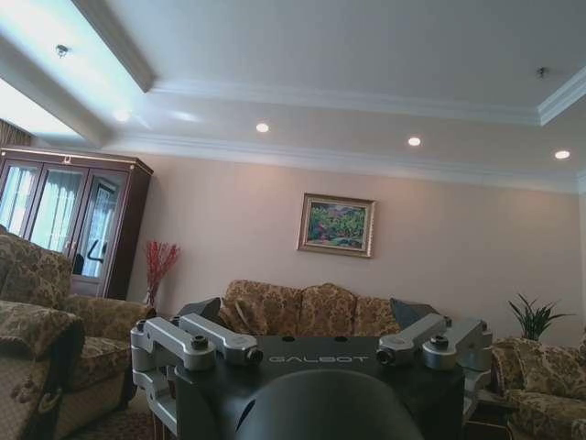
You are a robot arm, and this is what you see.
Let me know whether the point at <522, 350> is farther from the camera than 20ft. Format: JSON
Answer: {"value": false}
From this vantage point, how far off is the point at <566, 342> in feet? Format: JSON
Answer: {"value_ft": 11.4}
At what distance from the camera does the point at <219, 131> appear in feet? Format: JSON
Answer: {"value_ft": 12.9}
